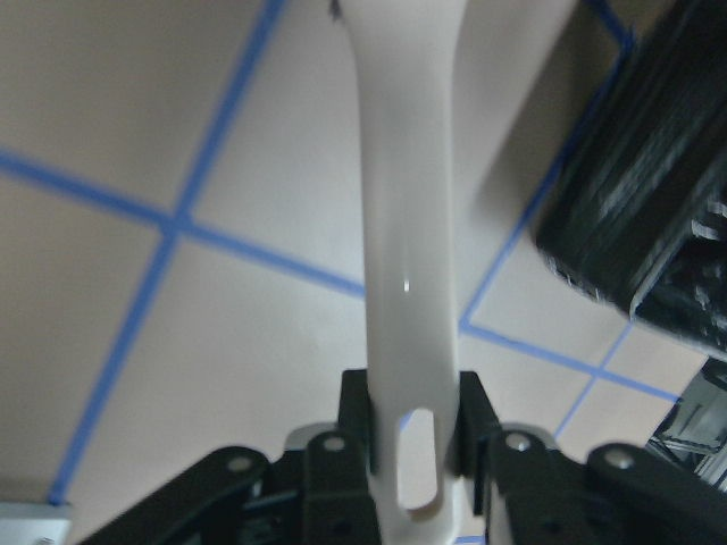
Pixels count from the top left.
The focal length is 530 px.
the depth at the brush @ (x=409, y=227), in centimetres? 13.1cm.
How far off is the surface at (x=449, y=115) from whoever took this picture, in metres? 0.135m.
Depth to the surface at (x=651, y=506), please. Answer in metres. About 0.092m from the camera.
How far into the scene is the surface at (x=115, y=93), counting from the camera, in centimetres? It's about 24.2cm away.
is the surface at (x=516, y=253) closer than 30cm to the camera nope
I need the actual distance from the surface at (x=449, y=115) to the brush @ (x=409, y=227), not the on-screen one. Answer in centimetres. I'd say 3.1cm.
